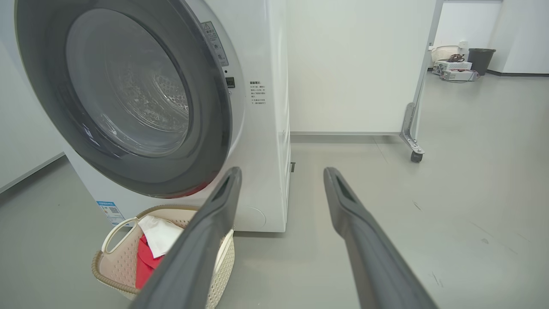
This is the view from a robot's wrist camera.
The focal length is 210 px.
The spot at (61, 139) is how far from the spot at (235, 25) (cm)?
~52.0cm

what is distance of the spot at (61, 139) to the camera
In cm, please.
~50.2cm

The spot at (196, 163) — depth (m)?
~0.428m

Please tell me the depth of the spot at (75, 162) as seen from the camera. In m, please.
~0.538m

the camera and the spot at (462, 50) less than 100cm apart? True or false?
False

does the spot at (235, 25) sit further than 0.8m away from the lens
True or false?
False

